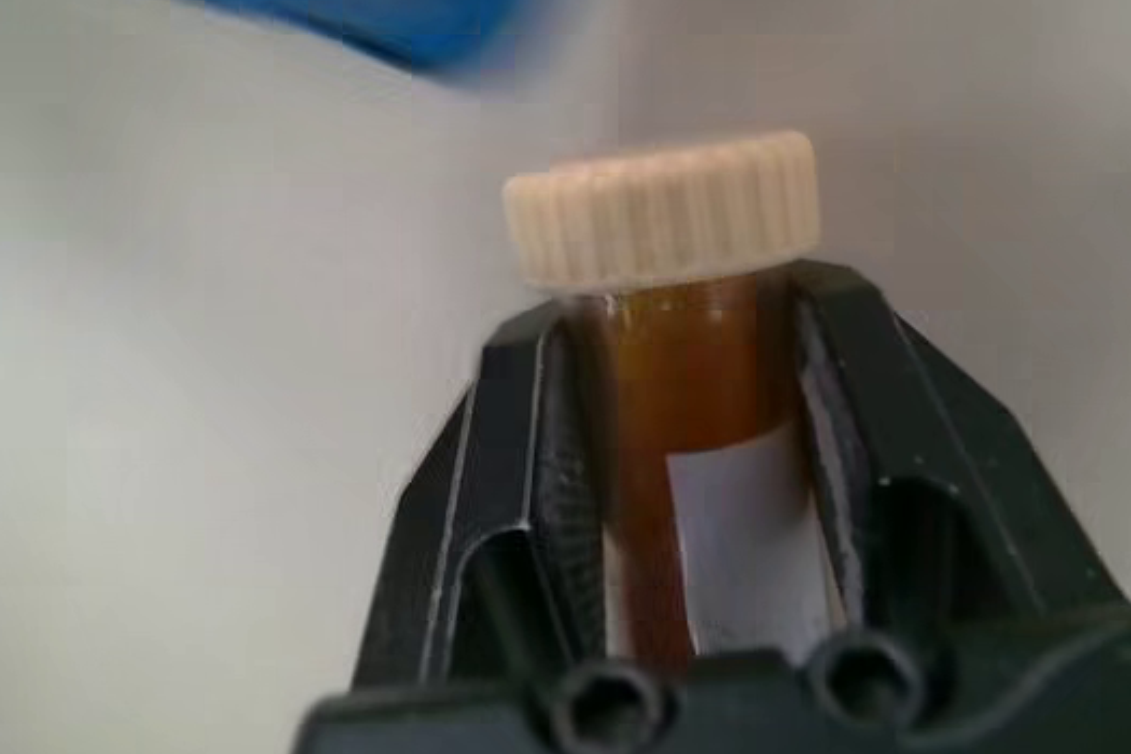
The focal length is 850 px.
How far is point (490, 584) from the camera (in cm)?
6.4
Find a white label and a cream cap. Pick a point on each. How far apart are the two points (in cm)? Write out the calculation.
White label: pixel (746, 535), depth ≈ 8.7 cm
Cream cap: pixel (660, 210), depth ≈ 8.3 cm
Gap across the image ≈ 3.4 cm
Depth gap = 8.7 - 8.3 = 0.4 cm
Distance = sqrt(gap across the image^2 + depth gap^2) = sqrt(3.4^2 + 0.4^2) = 3.4 cm
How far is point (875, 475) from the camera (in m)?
0.066
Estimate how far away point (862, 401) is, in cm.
7.2
